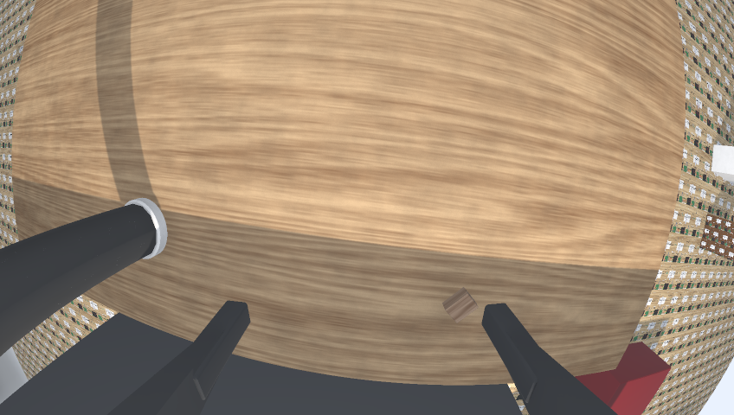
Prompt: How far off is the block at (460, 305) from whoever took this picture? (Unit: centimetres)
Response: 34.8 centimetres

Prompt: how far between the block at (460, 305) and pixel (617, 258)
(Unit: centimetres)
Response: 28.0 centimetres

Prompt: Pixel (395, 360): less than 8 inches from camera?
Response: No

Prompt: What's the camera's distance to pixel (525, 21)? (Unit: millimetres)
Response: 296 millimetres

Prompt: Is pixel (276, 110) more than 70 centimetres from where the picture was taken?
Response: No

